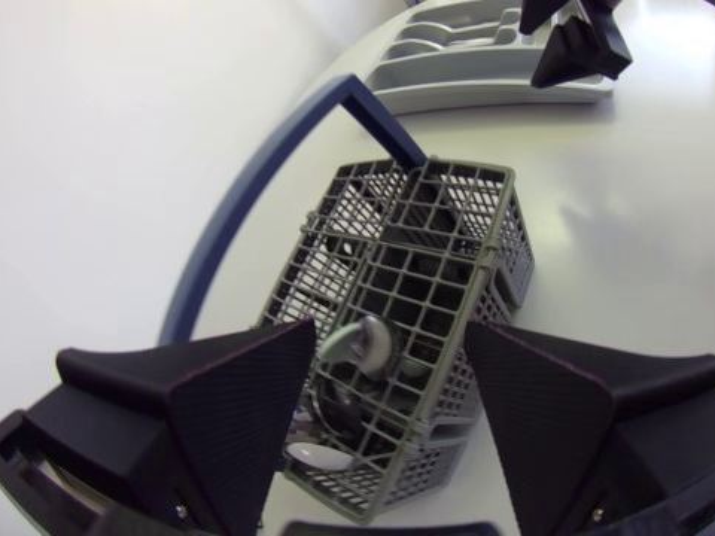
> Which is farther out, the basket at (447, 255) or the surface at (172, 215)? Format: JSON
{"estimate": "surface at (172, 215)"}
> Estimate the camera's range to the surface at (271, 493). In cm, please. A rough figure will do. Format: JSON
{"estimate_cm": 30}
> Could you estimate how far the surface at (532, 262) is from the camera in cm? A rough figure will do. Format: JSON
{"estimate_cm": 25}
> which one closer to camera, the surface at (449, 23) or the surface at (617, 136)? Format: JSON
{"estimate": "surface at (617, 136)"}
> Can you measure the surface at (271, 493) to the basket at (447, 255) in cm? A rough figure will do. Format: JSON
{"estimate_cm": 32}
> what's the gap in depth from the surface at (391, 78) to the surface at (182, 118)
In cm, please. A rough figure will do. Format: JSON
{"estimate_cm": 7}
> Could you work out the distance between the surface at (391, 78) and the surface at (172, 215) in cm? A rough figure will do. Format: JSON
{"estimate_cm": 46}
